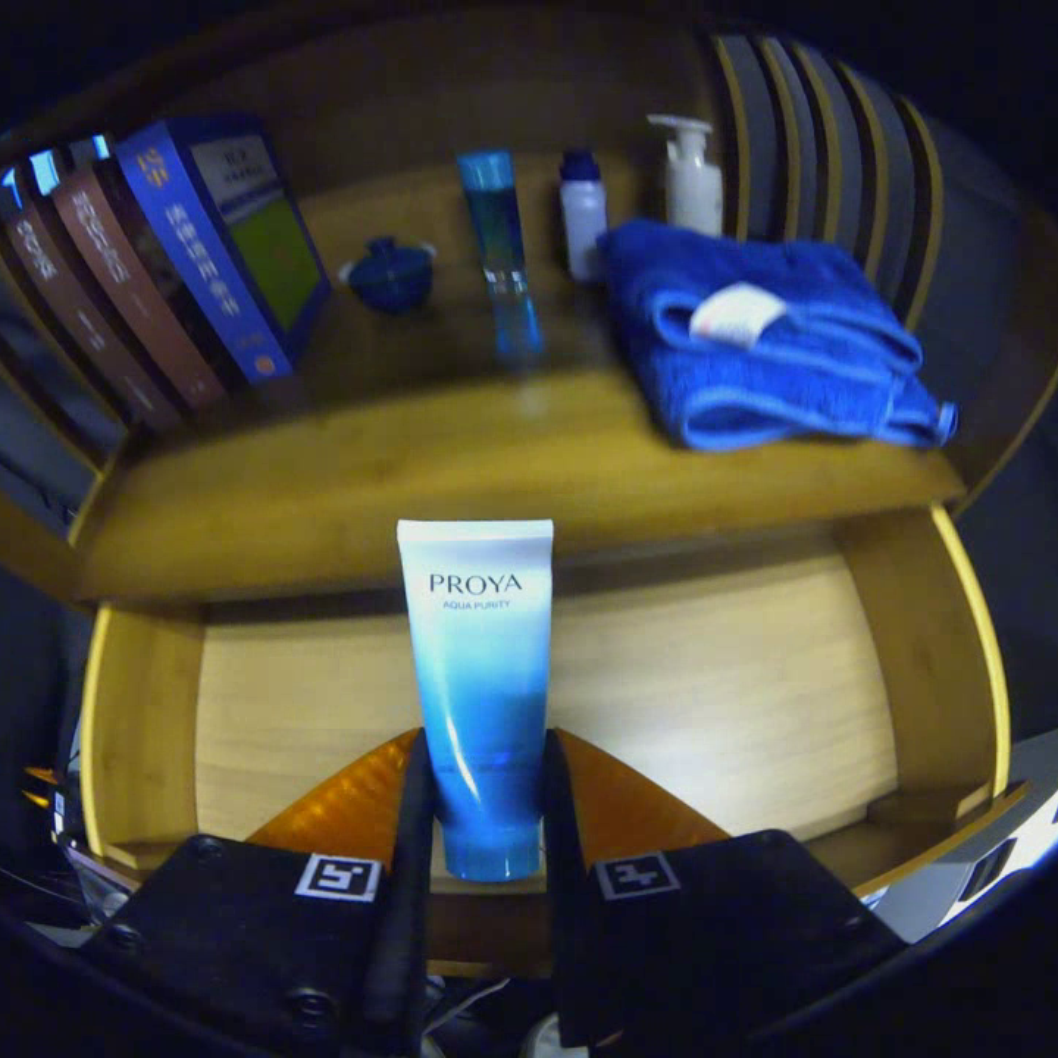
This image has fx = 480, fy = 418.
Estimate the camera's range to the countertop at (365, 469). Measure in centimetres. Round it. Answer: The countertop at (365, 469) sits about 24 centimetres away.
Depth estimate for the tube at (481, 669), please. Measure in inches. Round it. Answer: I'd estimate 5 inches.
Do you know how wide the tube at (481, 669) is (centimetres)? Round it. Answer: Around 3 centimetres across.
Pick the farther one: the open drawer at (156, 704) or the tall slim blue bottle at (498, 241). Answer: That would be the tall slim blue bottle.
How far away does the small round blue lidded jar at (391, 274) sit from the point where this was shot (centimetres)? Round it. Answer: It's about 28 centimetres away.
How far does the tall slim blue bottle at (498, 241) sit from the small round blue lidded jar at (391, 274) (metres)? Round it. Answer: Straight line: 0.09 metres.
